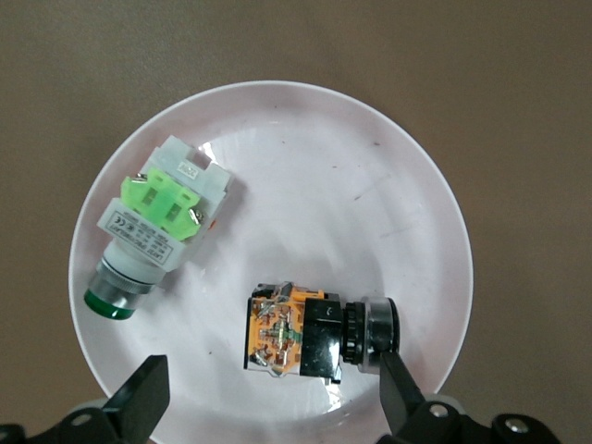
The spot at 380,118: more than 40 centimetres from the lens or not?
No
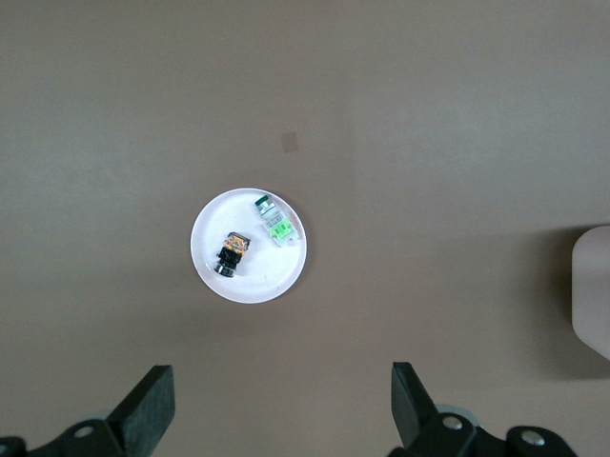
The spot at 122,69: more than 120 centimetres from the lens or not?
No
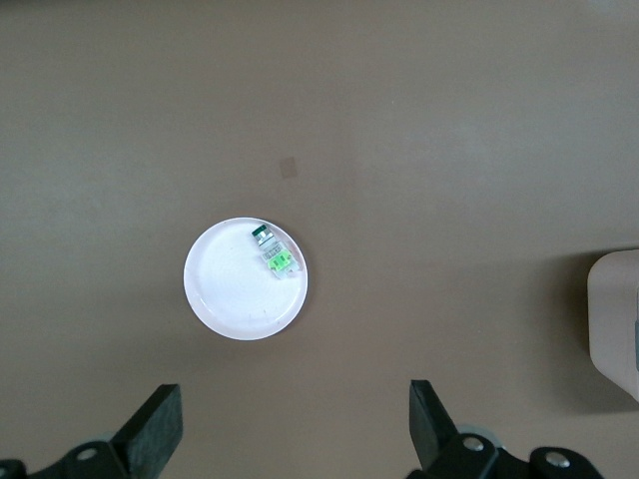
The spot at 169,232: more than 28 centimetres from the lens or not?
Yes
